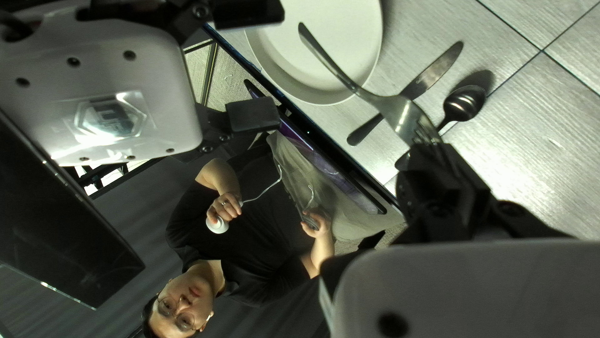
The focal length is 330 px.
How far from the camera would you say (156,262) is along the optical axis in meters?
2.133

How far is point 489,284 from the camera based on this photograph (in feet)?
0.243

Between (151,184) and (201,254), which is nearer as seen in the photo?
(201,254)

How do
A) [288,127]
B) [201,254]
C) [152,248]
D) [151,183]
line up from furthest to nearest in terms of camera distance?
[151,183] > [152,248] > [201,254] > [288,127]

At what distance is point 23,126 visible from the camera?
19.6 cm

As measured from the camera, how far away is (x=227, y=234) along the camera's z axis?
1183 mm

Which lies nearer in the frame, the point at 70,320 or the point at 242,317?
the point at 70,320

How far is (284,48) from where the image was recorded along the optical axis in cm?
55.4

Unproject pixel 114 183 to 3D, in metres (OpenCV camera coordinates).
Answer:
(-1.237, 0.108, 2.299)

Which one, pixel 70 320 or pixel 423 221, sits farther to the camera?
pixel 70 320

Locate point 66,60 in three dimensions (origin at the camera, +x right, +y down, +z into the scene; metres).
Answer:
(-0.118, -0.055, 0.172)

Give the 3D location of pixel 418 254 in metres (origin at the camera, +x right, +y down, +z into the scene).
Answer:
(0.029, 0.021, 0.082)

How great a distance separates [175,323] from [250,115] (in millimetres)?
925

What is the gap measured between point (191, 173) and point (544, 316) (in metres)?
2.607

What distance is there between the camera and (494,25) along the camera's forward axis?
13.94 inches

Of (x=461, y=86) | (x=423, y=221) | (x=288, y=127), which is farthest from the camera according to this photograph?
(x=288, y=127)

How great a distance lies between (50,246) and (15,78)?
0.090 metres

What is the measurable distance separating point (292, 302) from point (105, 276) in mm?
2343

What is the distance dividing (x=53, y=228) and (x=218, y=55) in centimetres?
230.0

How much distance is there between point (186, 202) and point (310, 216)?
442mm

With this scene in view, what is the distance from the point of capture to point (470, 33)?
372 mm

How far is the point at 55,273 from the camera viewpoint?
0.540 feet

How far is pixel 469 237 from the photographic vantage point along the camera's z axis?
0.110 metres
